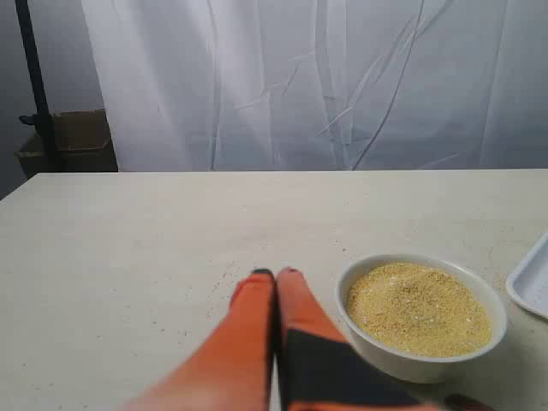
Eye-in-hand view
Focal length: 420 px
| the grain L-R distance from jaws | Right 110 mm |
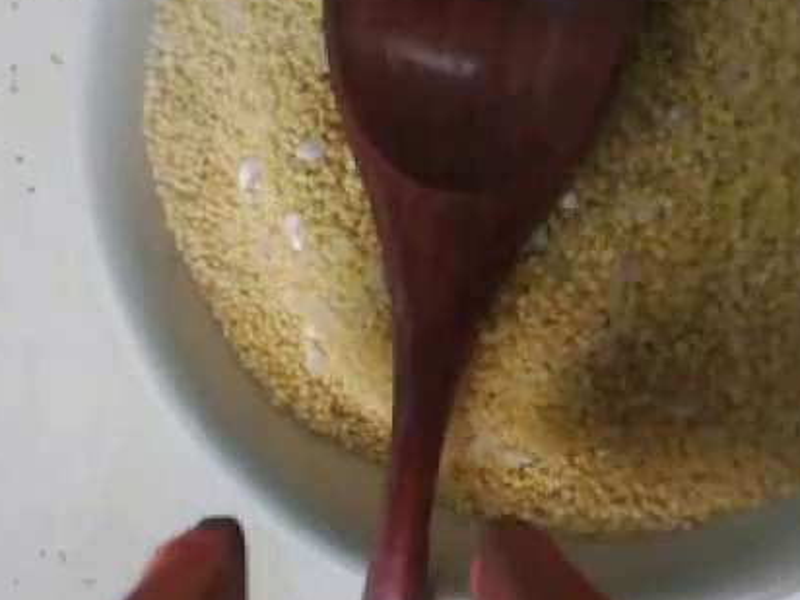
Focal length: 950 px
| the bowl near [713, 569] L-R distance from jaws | Right 43 mm |
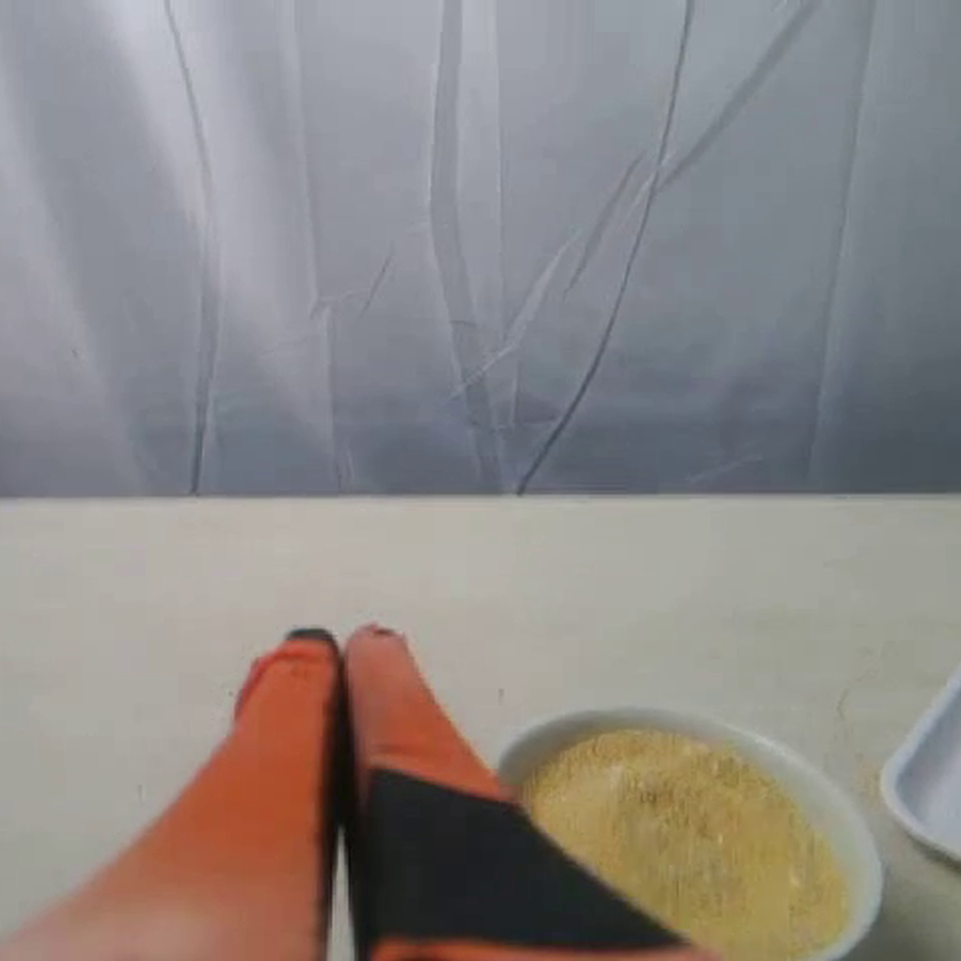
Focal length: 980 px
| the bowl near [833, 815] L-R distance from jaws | Right 166 mm |
